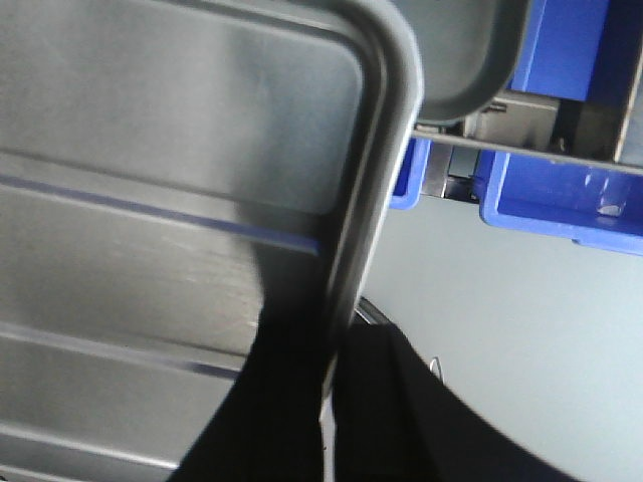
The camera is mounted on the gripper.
Input: How far from the camera would you say the point at [324, 384] is (inches)? Answer in JSON.
Output: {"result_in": 3.8}
Input: 6 in — is the point at [39, 68] closer than that to the camera? Answer in JSON.
Output: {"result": true}
Input: how far apart the point at [324, 384] and the point at [188, 199]
Give it in inches. Answer in JSON.
Output: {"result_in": 2.1}
Input: How far from the point at [125, 439] is the point at [129, 94] (inches)? Answer in JSON.
Output: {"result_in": 3.9}
Input: Of the point at [46, 52] and the point at [146, 355], which is a longer way from the camera? Answer in JSON.
Output: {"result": "point at [146, 355]"}
Input: From the camera, how far is the point at [129, 94] (inches)? Answer in JSON.
Output: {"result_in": 4.3}
Input: What's the straight distance from the point at [46, 52] over to the point at [146, 355] (inches)? Answer in JSON.
Output: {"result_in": 3.1}
